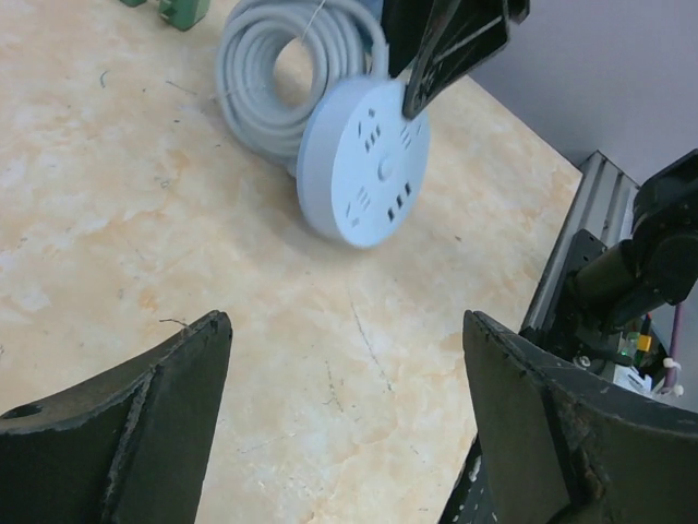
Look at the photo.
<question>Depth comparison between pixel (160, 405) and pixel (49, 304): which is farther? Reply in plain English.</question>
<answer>From the camera's viewpoint, the farther of pixel (160, 405) and pixel (49, 304) is pixel (49, 304).</answer>
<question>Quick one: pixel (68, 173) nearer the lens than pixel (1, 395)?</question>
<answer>No.</answer>
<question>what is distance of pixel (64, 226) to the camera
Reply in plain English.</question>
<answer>The range from the camera to pixel (64, 226) is 265 millimetres.</answer>
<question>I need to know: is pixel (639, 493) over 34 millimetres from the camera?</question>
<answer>Yes.</answer>
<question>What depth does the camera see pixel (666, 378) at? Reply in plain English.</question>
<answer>Measured from the camera, pixel (666, 378) is 433 millimetres away.</answer>
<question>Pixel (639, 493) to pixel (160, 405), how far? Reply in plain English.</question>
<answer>Pixel (639, 493) and pixel (160, 405) are 81 millimetres apart.</answer>
